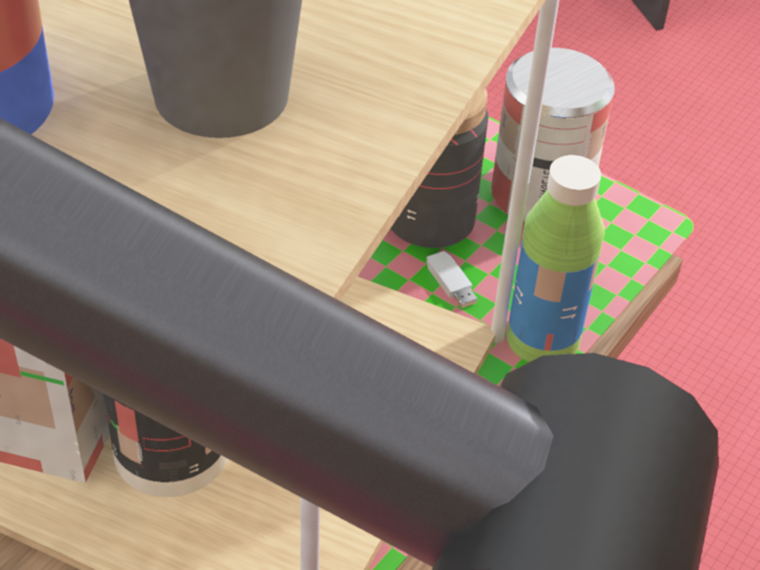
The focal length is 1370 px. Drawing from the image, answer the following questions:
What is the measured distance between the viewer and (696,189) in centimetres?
201.4

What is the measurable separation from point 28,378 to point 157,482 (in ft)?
0.33

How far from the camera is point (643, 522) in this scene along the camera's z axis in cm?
34.2

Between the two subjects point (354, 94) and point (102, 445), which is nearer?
point (354, 94)

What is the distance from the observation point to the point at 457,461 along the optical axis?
0.35 meters

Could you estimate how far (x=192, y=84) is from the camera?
0.59 meters

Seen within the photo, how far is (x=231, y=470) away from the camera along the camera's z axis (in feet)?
2.70

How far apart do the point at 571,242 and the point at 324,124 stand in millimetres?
249

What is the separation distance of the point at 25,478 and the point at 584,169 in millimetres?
379

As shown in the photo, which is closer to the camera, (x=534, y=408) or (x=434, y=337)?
(x=534, y=408)

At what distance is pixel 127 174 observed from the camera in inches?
23.36

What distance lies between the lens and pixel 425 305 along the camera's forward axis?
3.023 ft

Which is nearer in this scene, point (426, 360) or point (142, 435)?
point (426, 360)

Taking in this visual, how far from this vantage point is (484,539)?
34.0 cm

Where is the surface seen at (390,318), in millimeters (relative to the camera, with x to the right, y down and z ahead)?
(7, 22, 912)

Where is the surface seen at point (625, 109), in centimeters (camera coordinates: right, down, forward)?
(38.2, -27.3, 213.4)

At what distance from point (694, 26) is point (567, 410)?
2.04m

